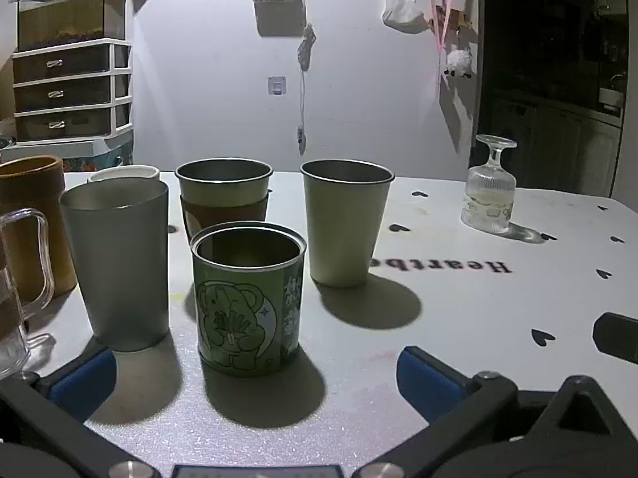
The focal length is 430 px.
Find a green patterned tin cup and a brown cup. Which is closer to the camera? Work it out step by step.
Green patterned tin cup: at (268, 270), depth ≈ 23.9 cm
Brown cup: at (24, 183), depth ≈ 30.1 cm
Depths: 23.9 < 30.1
Closer: green patterned tin cup
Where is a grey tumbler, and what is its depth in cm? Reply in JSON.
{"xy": [116, 221], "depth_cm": 24.1}
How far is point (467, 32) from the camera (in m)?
1.079
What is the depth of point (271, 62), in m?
1.189
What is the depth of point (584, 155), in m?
1.777
